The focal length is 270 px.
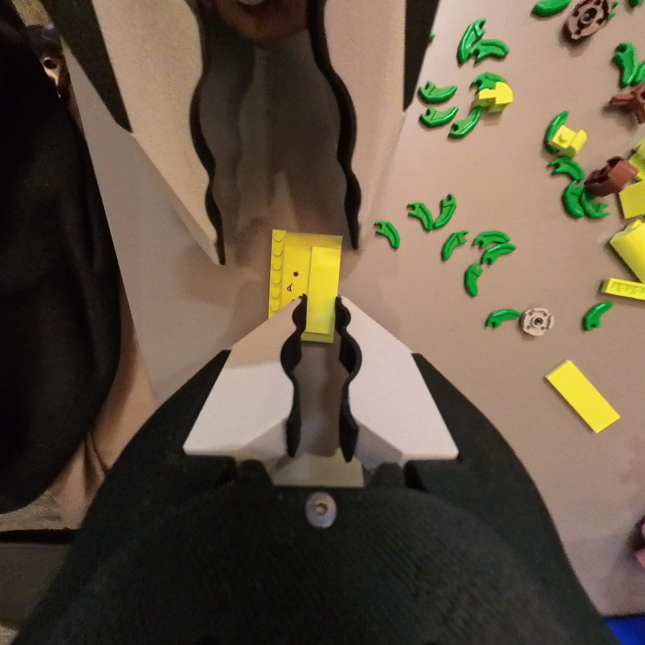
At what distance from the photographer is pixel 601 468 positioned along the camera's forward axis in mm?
172

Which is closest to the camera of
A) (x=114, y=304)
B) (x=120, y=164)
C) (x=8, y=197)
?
(x=8, y=197)

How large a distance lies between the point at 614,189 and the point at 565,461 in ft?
0.524

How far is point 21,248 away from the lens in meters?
0.141

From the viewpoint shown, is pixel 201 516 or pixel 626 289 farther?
pixel 626 289

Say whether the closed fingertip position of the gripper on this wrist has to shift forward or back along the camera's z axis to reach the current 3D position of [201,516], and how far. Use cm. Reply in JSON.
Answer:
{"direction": "back", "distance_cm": 10.4}

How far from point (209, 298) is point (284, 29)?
0.440 feet

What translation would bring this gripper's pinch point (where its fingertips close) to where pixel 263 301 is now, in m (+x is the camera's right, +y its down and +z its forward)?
(-0.036, 0.001, 0.015)

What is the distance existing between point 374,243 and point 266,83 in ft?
0.342

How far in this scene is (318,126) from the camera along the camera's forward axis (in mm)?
150

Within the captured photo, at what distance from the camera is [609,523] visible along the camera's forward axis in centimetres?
17.8

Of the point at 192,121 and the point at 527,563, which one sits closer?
the point at 527,563

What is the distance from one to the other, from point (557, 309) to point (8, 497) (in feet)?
1.268

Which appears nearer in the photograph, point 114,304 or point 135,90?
point 135,90

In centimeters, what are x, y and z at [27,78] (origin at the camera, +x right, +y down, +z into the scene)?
(-15.6, -12.9, 14.3)

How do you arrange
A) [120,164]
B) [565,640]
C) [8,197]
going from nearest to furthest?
[565,640]
[8,197]
[120,164]

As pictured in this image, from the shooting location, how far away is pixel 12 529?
259 millimetres

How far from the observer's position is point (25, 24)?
0.534ft

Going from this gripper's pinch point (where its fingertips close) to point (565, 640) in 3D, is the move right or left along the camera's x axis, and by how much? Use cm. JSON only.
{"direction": "right", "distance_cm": 3.3}

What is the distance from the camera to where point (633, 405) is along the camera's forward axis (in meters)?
0.164

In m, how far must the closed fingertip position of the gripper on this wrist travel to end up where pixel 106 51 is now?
0.115

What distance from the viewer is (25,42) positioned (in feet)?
0.500

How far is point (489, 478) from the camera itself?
58mm

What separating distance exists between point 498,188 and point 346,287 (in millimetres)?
99

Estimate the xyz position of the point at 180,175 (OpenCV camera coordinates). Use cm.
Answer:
(-5.2, -5.4, 10.0)

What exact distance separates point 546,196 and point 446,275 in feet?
0.216

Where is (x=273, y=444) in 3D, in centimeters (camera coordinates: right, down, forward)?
(-1.2, 3.1, 6.9)
